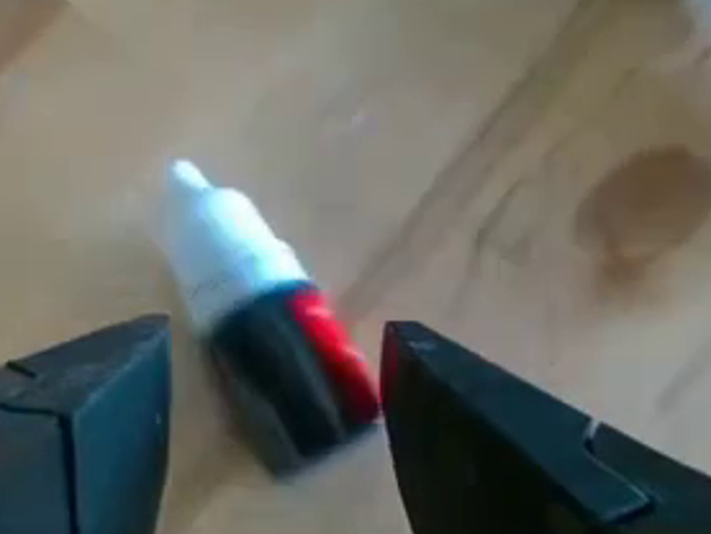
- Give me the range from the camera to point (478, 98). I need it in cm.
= 16.0
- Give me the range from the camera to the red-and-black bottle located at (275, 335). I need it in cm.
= 12.7
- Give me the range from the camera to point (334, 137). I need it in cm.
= 15.2
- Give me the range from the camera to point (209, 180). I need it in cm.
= 14.5
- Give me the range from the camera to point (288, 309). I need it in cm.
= 12.9
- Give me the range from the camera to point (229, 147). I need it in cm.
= 14.7
